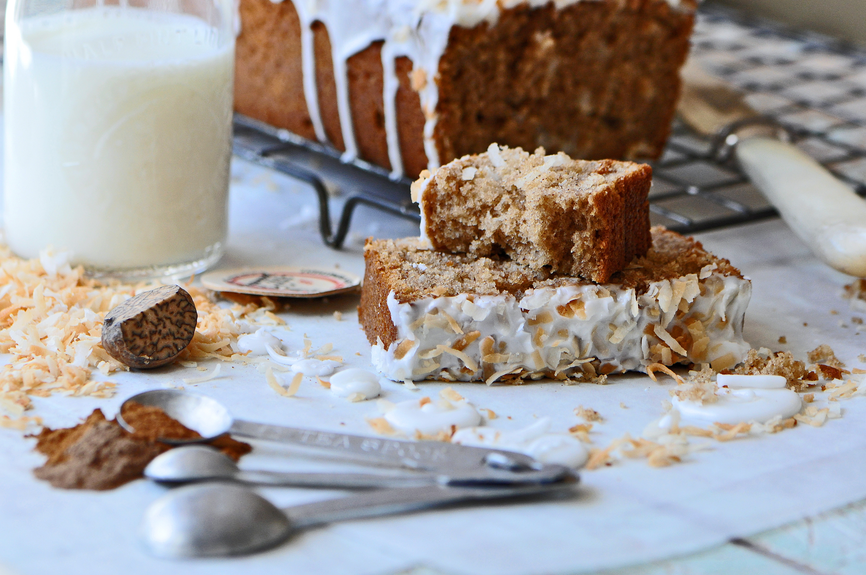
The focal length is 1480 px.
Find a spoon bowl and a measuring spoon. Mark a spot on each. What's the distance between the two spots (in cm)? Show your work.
Spoon bowl: at (212, 523), depth ≈ 29.6 cm
Measuring spoon: at (349, 445), depth ≈ 32.6 cm
Offset in the image plane ≈ 2.8 cm
Depth offset = 32.6 - 29.6 = 3.0 cm
Total distance = sqrt(offset in the image plane^2 + depth offset^2) = sqrt(2.8^2 + 3.0^2) = 4.1 cm
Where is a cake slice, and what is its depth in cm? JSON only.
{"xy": [549, 313], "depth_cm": 37.1}
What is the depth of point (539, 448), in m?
0.335
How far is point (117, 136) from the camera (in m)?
0.417
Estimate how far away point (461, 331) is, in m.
0.370
